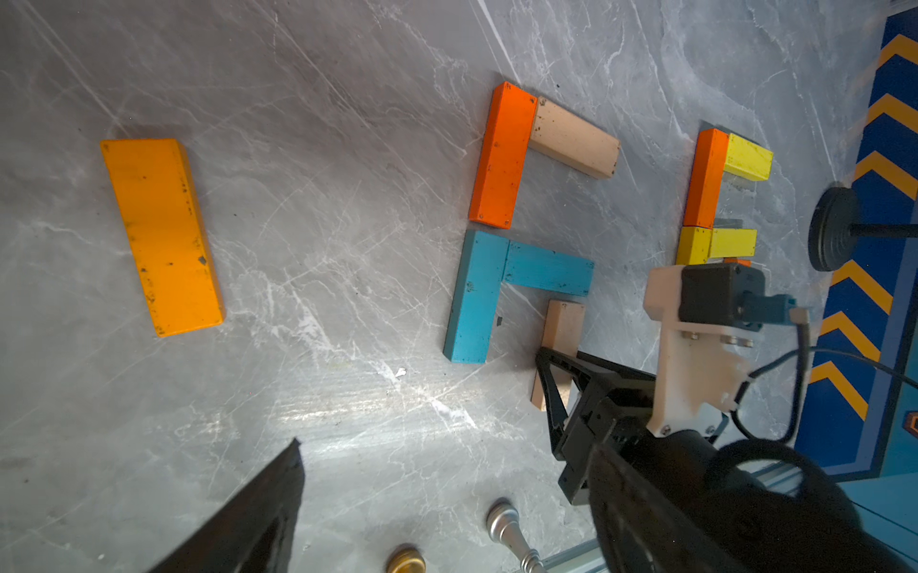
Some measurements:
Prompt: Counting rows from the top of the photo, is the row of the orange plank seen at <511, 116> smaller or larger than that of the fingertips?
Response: The row number is smaller for the orange plank seen at <511, 116>.

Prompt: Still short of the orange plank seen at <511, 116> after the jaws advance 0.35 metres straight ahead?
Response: no

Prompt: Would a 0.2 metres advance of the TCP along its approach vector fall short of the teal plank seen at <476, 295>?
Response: no

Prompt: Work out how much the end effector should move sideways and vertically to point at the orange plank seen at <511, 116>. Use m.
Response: I'd say 0.044 metres right and 0.083 metres up.

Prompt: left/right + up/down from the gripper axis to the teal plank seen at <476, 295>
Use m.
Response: Move 0.020 metres right and 0.024 metres down.

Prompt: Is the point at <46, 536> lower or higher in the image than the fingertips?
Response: The point at <46, 536> is lower in the image.

